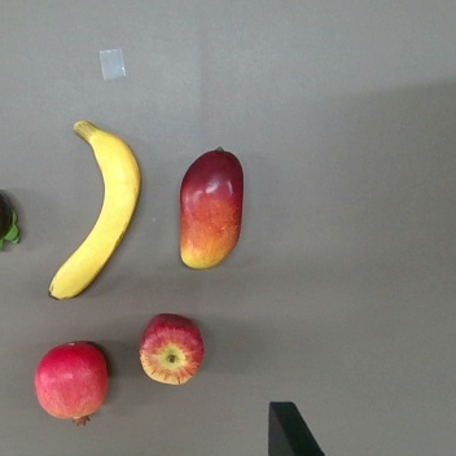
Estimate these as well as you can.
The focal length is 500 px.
gripper right or left of the banana?
Answer:
Right
Name the horizontal side of the gripper, as seen in the picture, where the fruit at x=71, y=375 is.
Answer:
Left
which way does the banana move in the image to get to the fruit at x=71, y=375, up or down?
Answer:
Down
